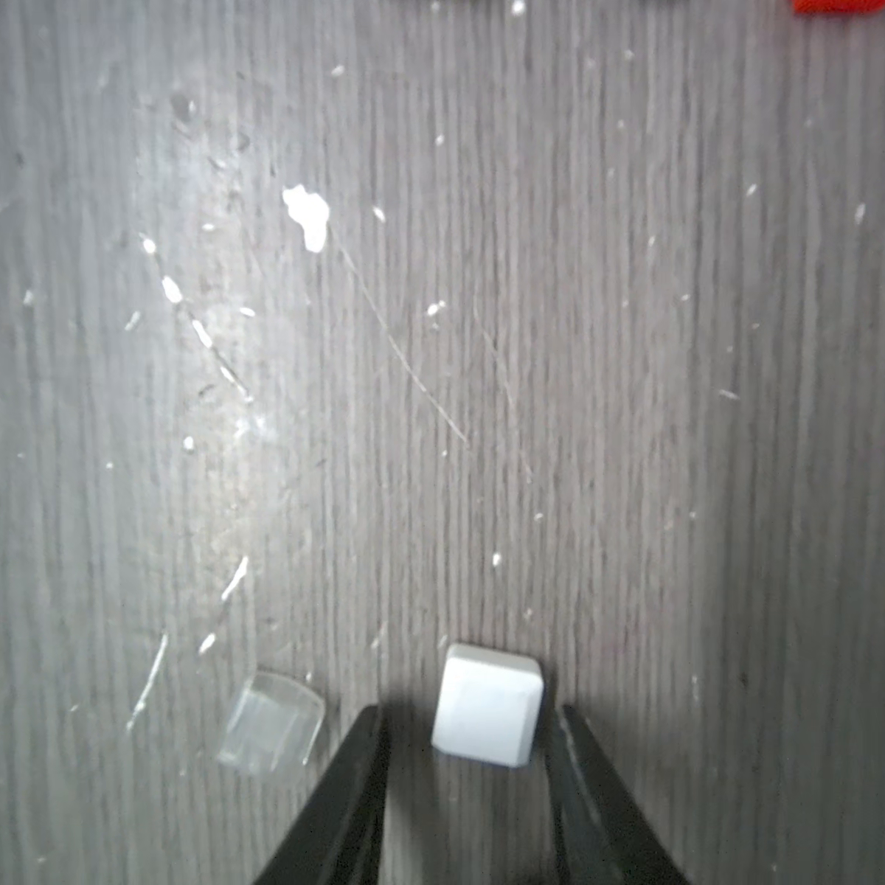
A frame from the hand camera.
What's the depth of the white cap at (487,709) in this frame?
roughly 90 millimetres

Planning a pinch grasp: is the white cap at (487,709) narrower than the 40 millimetres finger gap?
yep

